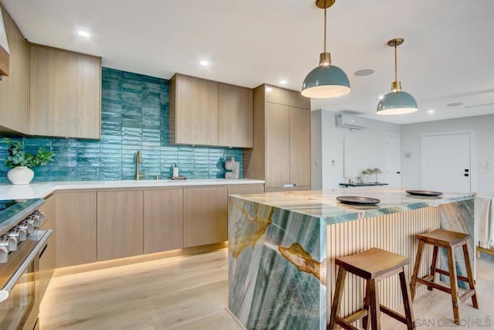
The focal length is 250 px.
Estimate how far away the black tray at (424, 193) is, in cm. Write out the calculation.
Endpoints: (406, 192), (442, 194)
Actual span ≈ 30.5 cm
Span in pixels = √((442 - 406)² + (194 - 192)²) = 36 px
Distance = focal length × actual span / span in pixels = 250 × 30.5 / 36 = 211.8 cm
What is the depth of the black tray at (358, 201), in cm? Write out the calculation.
Endpoints: (336, 199), (379, 201)
Actual span ≈ 27.8 cm
Span in pixels = √((379 - 336)² + (201 - 199)²) = 43 px
Distance = focal length × actual span / span in pixels = 250 × 27.8 / 43 = 161.6 cm
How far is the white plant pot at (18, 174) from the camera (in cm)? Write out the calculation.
Endpoints: (7, 175), (34, 175)
Actual span ≈ 27.2 cm
Span in pixels = 34 - 7 = 27 px
Distance = focal length × actual span / span in pixels = 250 × 27.2 / 27 = 251.9 cm
